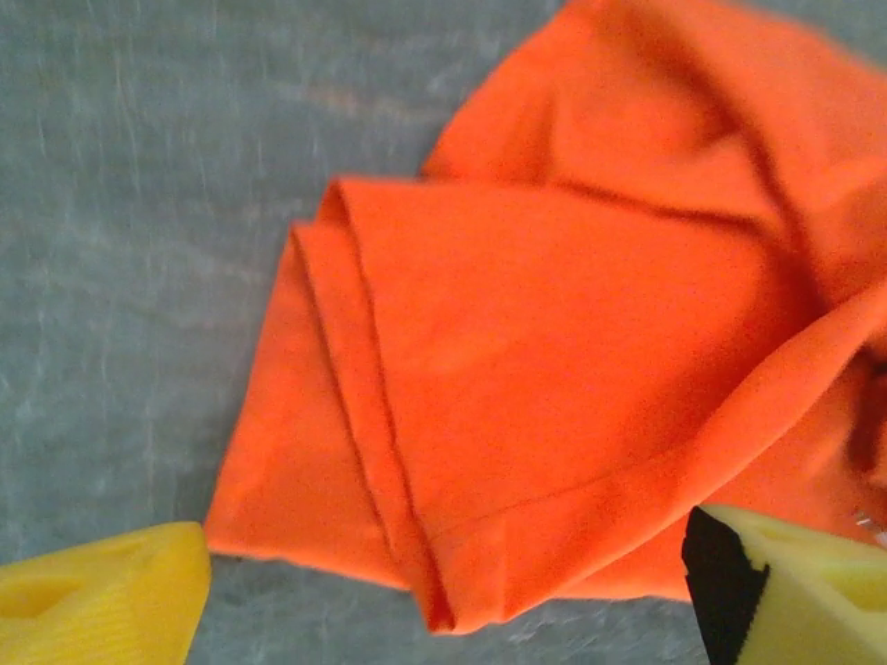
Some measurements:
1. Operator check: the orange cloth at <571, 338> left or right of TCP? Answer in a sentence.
From the hand's current position, the orange cloth at <571, 338> is to the right.
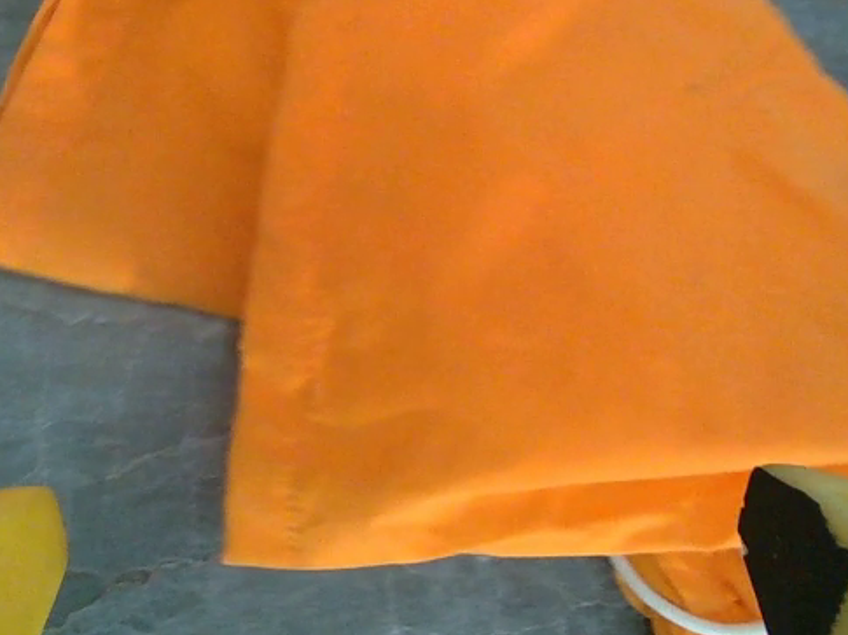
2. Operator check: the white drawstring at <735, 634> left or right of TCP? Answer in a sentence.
From the hand's current position, the white drawstring at <735, 634> is to the right.
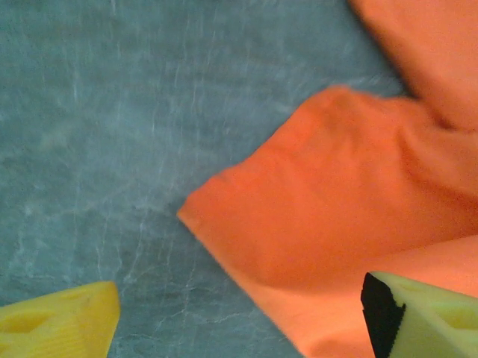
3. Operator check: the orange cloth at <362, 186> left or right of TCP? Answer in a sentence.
From the hand's current position, the orange cloth at <362, 186> is to the right.
